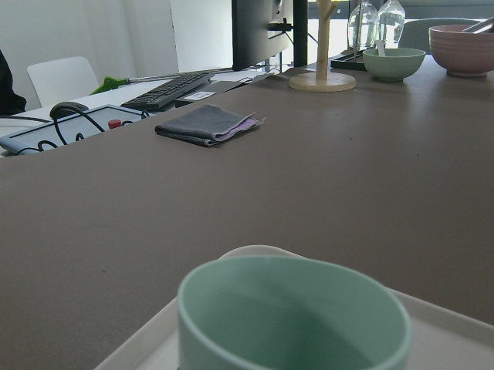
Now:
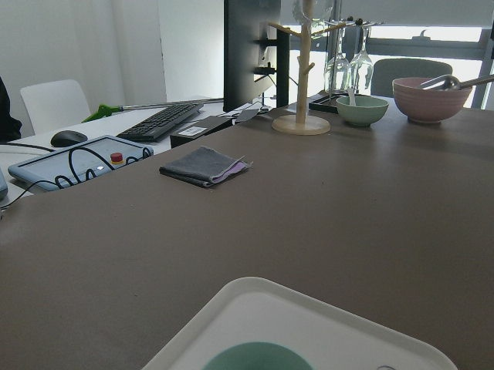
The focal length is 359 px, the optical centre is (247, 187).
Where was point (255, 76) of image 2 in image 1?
[269, 33]
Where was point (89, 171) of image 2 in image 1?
[79, 136]
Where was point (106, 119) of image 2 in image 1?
[112, 91]
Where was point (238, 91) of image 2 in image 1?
[250, 48]
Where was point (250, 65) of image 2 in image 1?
[263, 19]
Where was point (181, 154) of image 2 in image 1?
[181, 112]
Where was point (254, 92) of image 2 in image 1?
[268, 50]
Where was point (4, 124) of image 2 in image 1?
[4, 100]
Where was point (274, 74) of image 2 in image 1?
[291, 31]
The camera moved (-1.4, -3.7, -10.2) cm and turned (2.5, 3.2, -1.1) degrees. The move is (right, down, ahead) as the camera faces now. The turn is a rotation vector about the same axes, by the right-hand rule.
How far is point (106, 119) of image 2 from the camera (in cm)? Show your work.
In image 1: (112, 91)
Lens distortion: small
With the camera's turn undone = (112, 91) rotated by (-2.5, -3.2, 1.1) degrees = (92, 103)
Disparity in y = 103 - 119 = -16 px
Pixels from centre = 103 - 187 = -84 px
Depth = (focal length * move down - pixels from centre * move ahead) / disparity = (359 * (-3.7) - (-84) * (-10.2)) / (-16) = (-1328.3 - 856.8) / (-16) = -2185.1 / (-16) = 136.6 cm
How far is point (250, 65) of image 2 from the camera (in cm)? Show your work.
In image 1: (263, 19)
Lens distortion: small
With the camera's turn undone = (263, 19) rotated by (-2.5, -3.2, 1.1) degrees = (246, 38)
Disparity in y = 38 - 65 = -27 px
Pixels from centre = 38 - 187 = -149 px
Depth = (focal length * move down - pixels from centre * move ahead) / disparity = (359 * (-3.7) - (-149) * (-10.2)) / (-27) = (-1328.3 - 1519.8) / (-27) = -2848.1 / (-27) = 105.5 cm
